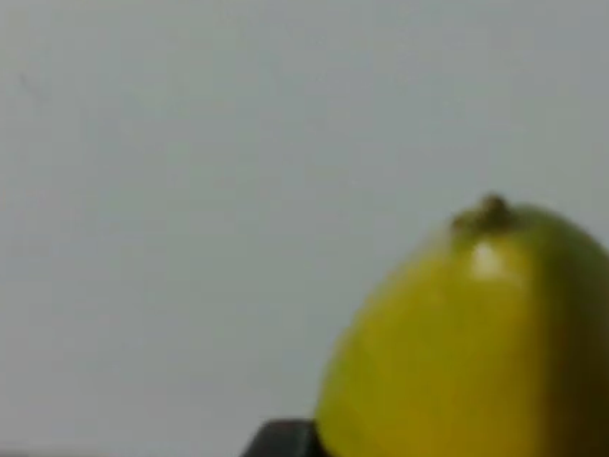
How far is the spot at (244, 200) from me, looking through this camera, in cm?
48.3 centimeters.
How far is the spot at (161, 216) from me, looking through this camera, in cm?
50.3 centimeters.
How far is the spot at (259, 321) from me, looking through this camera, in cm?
54.1 centimeters.
